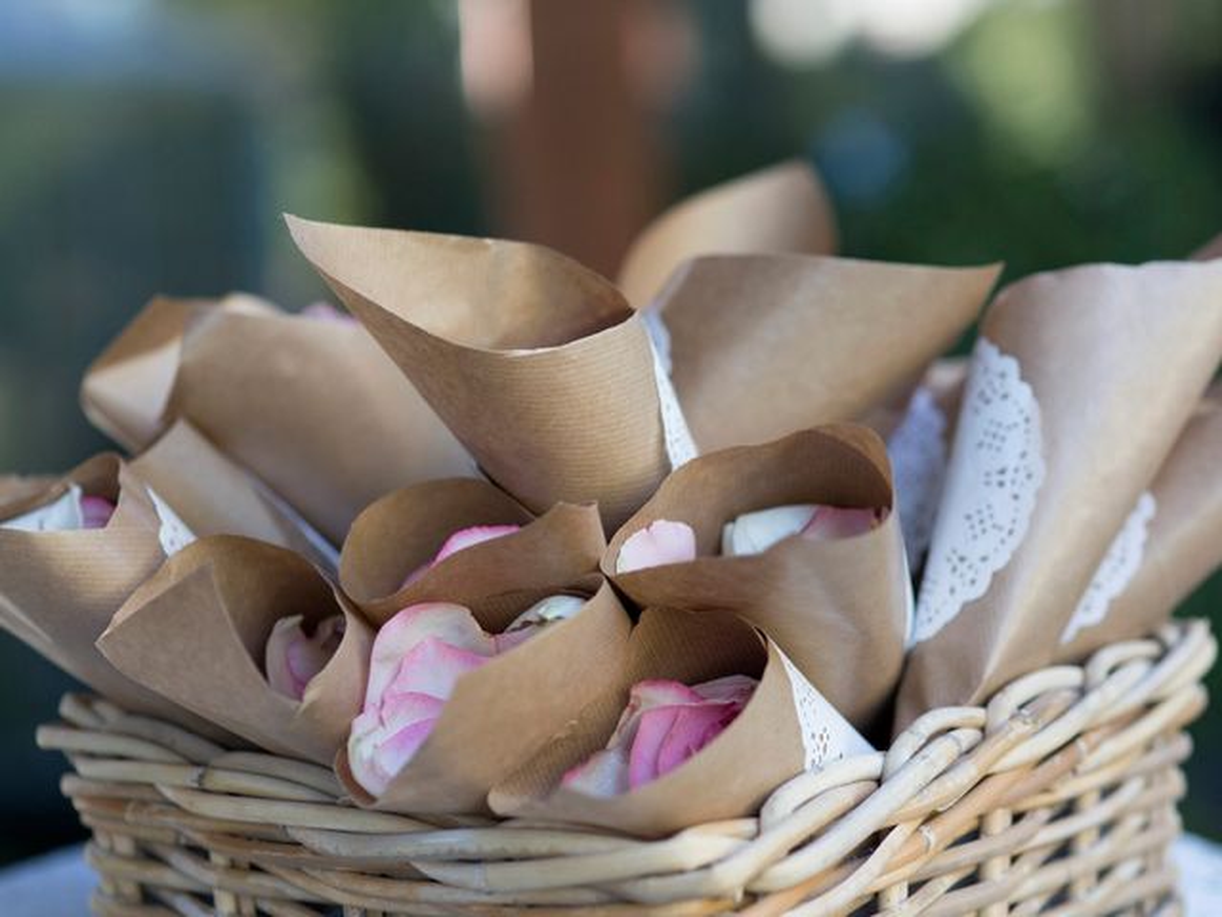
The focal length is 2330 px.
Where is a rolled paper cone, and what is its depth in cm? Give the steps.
Pixel: (510, 358)
Edge pixels: (289, 220), (663, 476)
Size in the image = √((663 − 289)² + (476 − 220)²) = 453 px
Real size ≈ 12.4 cm
Depth = focal length × real size ÷ size in the image = 2330 × 12.4 ÷ 453 = 63.8 cm
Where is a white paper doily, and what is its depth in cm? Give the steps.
Pixel: (982, 488)
Edge pixels: (936, 633), (1012, 358)
Size in the image = √((1012 − 936)² + (633 − 358)²) = 285 px
Real size ≈ 8.6 cm
Depth = focal length × real size ÷ size in the image = 2330 × 8.6 ÷ 285 = 70.3 cm
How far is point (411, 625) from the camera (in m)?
0.609
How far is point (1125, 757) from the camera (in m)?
0.686
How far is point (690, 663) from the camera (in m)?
0.621
